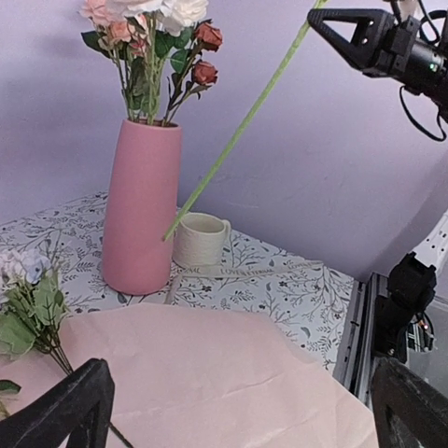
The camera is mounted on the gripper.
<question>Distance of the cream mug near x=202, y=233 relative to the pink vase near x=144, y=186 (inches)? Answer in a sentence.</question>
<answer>As the crow flies, the pink vase near x=144, y=186 to the cream mug near x=202, y=233 is 6.9 inches.</answer>
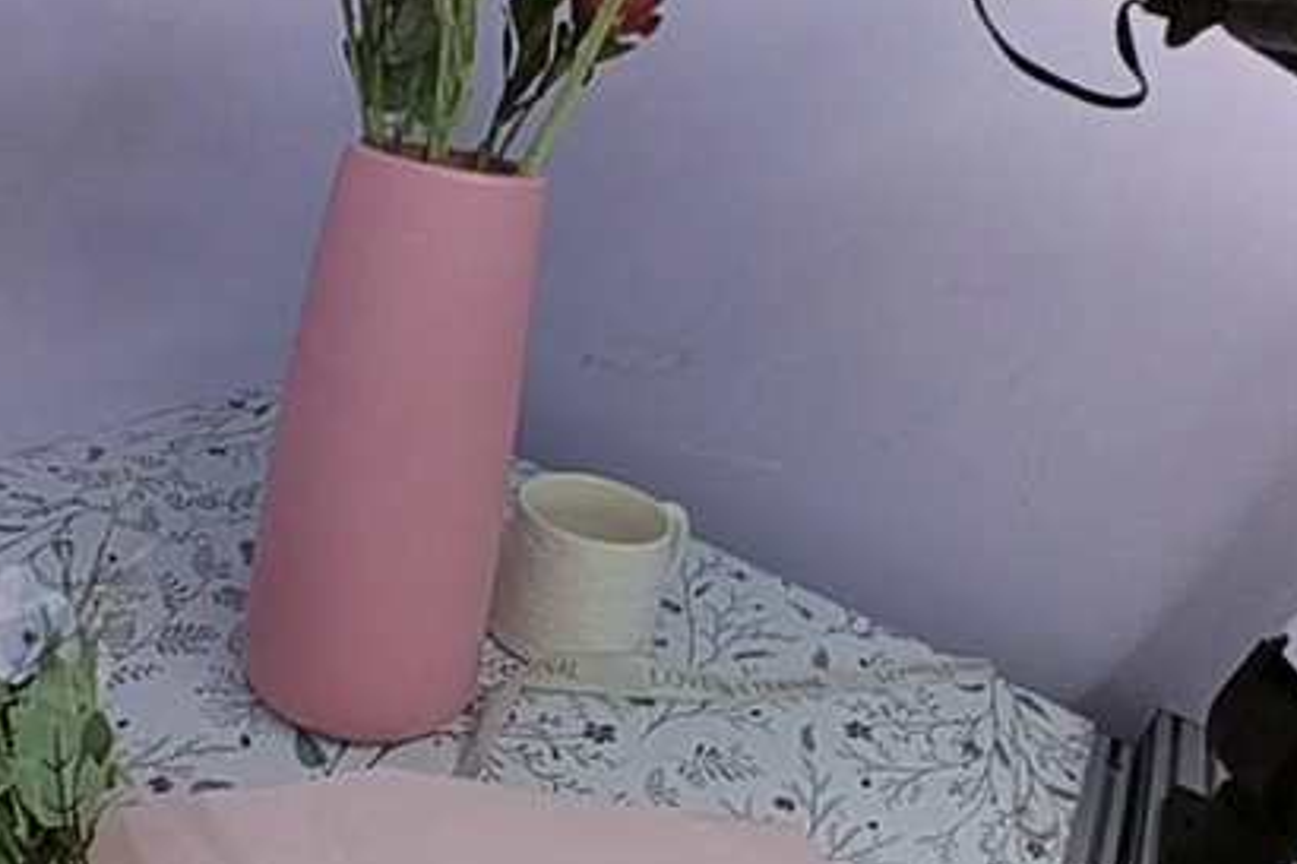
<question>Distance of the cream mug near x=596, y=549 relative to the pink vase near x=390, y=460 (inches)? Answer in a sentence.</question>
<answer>As the crow flies, the pink vase near x=390, y=460 to the cream mug near x=596, y=549 is 6.2 inches.</answer>
